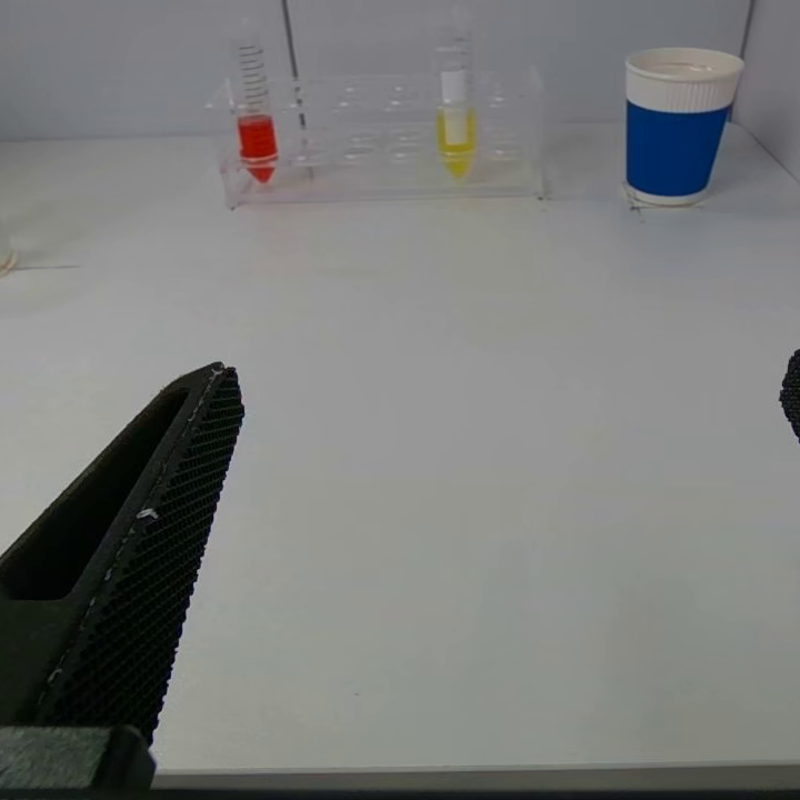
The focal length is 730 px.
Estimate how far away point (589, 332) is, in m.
0.39
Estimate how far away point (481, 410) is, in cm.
34.5
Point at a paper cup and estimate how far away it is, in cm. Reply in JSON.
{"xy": [680, 79], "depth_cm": 45.6}
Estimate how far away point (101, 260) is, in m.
0.48
